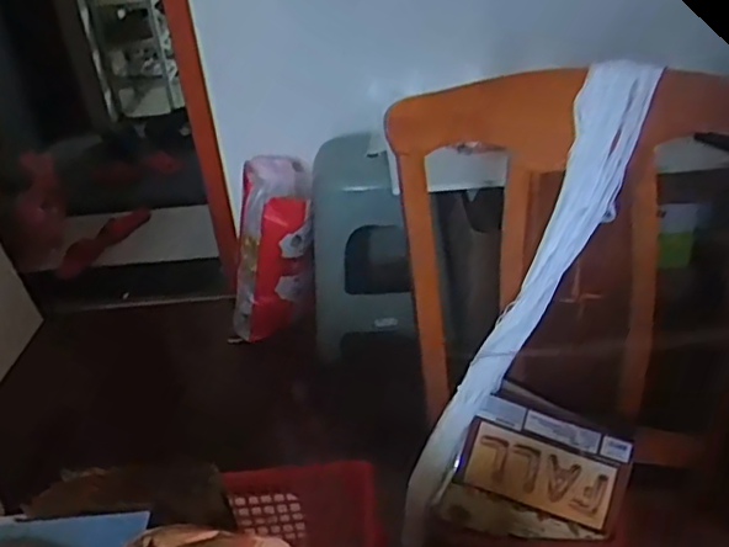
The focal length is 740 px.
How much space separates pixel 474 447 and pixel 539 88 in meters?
0.48

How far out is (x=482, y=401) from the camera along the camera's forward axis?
0.97 meters

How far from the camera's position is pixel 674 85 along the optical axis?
94.6 cm

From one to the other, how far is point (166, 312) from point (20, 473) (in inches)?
43.73

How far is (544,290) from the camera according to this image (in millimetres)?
969

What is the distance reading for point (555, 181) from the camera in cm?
99.6

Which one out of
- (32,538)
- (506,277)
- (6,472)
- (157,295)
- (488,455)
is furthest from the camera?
(157,295)

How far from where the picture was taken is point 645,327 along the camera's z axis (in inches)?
44.34

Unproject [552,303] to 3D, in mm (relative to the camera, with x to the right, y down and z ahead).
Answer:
(251, 40, 996)

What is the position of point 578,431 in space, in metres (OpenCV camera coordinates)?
(0.276, 0.204, 0.961)

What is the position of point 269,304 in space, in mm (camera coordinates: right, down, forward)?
(-292, 96, 2277)

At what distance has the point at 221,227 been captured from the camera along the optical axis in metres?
2.58

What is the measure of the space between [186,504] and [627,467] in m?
0.56

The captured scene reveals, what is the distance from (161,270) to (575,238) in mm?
2113

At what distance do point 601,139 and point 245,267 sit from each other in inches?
56.76

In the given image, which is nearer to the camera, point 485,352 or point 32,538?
point 32,538

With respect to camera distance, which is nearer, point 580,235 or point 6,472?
point 580,235

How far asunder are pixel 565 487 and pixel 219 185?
5.378 feet

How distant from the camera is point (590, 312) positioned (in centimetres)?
105.1

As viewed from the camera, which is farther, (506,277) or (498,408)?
(506,277)

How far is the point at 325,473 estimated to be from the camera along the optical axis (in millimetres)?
1046

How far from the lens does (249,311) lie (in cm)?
225.8

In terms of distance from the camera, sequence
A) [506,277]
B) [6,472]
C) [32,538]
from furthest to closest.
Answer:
[6,472], [506,277], [32,538]
